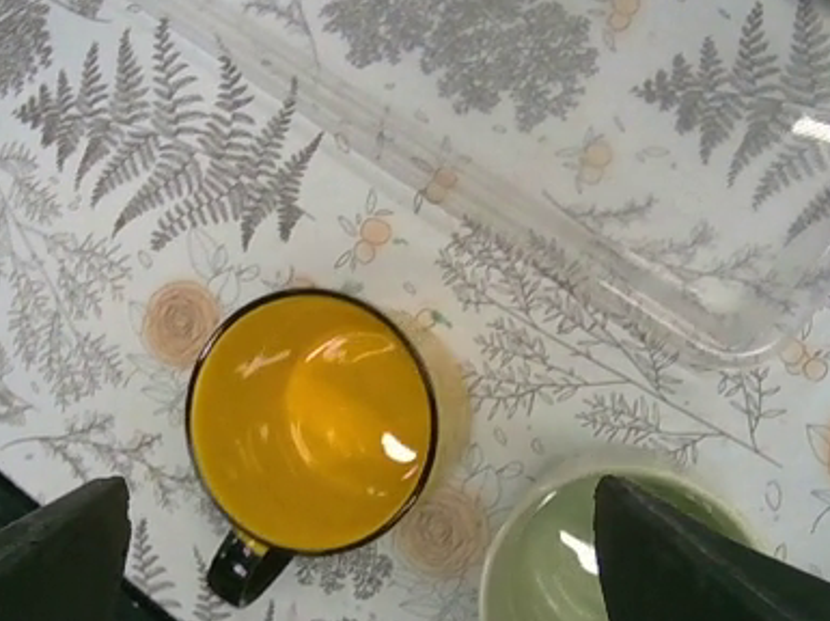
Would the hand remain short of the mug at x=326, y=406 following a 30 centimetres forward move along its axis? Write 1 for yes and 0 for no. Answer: 0
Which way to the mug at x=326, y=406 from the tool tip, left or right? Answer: I'm going with left.
